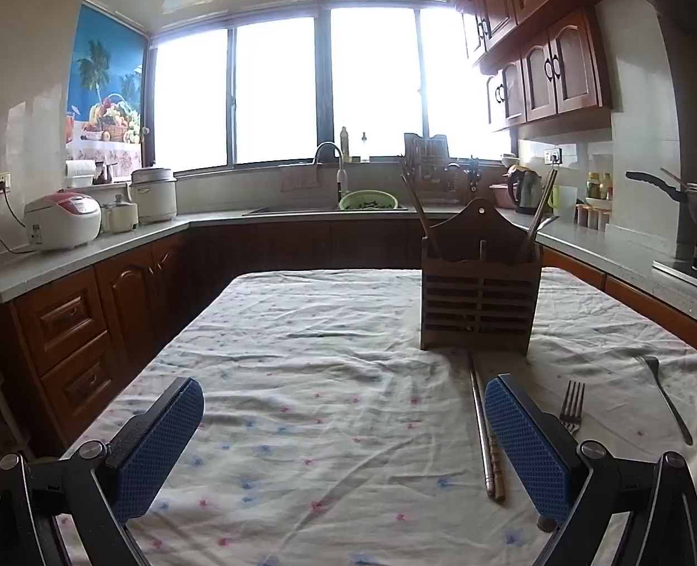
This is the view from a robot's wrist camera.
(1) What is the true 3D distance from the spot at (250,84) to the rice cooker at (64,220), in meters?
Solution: Somewhere around 1.678 m.
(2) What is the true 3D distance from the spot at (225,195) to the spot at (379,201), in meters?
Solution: Somewhere around 1.008 m.
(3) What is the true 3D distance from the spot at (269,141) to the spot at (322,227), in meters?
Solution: Somewhere around 1.031 m.
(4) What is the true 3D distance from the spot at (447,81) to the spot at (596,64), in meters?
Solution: Somewhere around 1.399 m.
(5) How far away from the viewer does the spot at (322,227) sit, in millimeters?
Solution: I'd estimate 1564 mm.
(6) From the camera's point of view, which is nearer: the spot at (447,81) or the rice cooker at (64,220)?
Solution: The rice cooker at (64,220), by the look of it.
